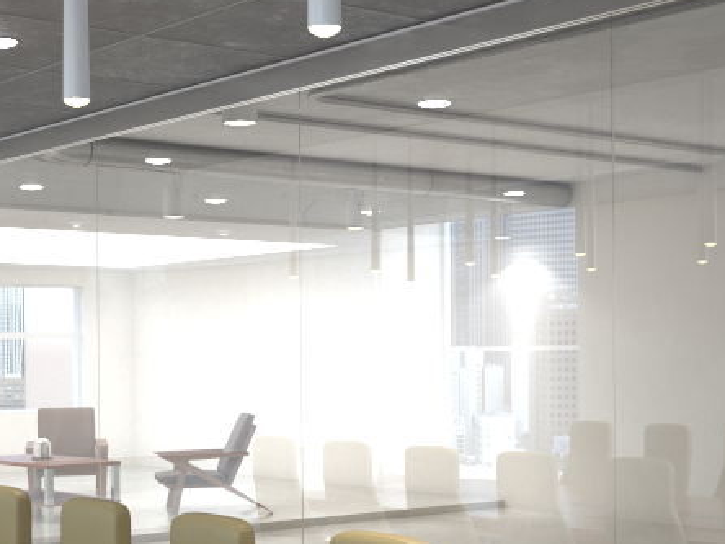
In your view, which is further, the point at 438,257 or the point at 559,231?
the point at 438,257

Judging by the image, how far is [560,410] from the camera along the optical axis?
20.2 feet

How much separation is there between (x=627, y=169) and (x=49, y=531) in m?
5.07

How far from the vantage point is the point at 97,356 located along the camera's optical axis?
8.96 metres

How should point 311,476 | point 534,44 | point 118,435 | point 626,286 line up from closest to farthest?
point 626,286 < point 534,44 < point 311,476 < point 118,435

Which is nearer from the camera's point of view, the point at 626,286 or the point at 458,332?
the point at 626,286

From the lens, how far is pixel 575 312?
6.13 metres

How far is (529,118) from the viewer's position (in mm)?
6361

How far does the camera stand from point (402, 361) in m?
6.89

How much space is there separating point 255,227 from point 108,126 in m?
1.61

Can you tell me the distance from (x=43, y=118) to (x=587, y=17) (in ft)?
13.9

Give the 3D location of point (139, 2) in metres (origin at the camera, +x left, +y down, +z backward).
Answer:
(0.97, -1.16, -6.29)

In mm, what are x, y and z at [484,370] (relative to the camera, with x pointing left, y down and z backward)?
(-539, 439, -6502)

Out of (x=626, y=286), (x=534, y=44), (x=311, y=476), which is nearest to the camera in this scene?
(x=626, y=286)

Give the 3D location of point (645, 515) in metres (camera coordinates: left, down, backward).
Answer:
(-1.12, 0.97, -5.82)

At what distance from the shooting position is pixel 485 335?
6.50 meters

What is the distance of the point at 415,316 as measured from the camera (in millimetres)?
6840

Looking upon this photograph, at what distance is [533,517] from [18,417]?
462 centimetres

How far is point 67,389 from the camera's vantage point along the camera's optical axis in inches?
363

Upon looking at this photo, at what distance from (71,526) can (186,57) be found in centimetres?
275

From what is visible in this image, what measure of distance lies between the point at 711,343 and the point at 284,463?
2667mm

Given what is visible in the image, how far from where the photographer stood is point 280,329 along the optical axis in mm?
7595
